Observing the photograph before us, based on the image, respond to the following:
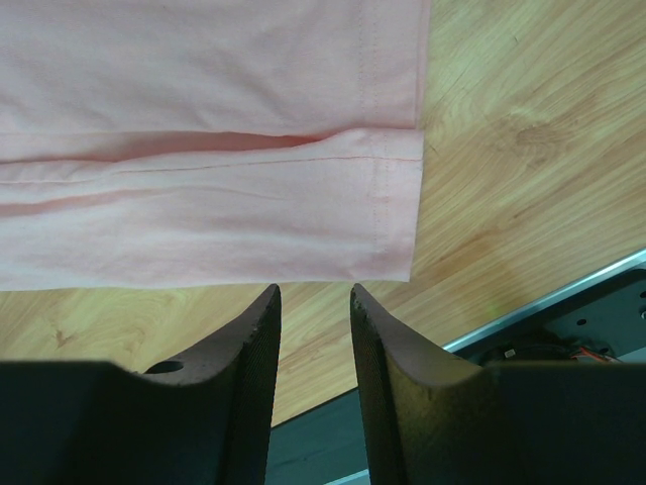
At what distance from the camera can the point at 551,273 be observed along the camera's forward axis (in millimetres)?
253

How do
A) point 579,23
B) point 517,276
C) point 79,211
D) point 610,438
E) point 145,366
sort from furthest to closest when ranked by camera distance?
1. point 145,366
2. point 517,276
3. point 79,211
4. point 579,23
5. point 610,438

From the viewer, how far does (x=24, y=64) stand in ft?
0.586

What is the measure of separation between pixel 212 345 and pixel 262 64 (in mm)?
140

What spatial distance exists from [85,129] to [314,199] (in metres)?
0.124

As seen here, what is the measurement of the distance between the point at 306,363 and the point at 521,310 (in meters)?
0.168

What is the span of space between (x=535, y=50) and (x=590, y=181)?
8.4 cm

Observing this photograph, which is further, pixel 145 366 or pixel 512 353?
pixel 145 366

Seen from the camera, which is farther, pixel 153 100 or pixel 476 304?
pixel 476 304

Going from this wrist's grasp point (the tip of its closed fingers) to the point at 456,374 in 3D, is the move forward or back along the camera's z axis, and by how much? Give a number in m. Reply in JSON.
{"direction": "back", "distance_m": 0.081}

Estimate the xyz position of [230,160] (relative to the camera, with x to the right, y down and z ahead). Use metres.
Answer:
(-0.046, -0.042, 0.204)

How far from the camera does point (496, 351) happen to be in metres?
0.281

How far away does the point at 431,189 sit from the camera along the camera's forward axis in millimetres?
219

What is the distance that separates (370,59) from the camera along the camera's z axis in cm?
17.7

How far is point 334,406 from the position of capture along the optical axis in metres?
0.355

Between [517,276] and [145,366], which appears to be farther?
[145,366]

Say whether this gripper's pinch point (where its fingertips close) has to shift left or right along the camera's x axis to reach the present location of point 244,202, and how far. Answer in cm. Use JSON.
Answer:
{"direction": "left", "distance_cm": 4.2}

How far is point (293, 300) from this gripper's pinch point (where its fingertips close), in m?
0.130

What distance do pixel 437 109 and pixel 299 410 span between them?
0.959 feet

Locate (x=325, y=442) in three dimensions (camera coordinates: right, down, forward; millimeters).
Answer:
(7, 202, 391)

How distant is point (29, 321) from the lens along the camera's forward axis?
297 mm

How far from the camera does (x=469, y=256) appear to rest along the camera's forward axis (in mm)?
246

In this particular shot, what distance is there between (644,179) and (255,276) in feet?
0.763

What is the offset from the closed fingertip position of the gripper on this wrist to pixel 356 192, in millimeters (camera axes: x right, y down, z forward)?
(22, -47, 69)

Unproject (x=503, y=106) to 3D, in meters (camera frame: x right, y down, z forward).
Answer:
(0.090, -0.066, 0.190)

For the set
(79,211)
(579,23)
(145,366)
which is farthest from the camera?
(145,366)

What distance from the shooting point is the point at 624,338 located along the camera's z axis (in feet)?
0.919
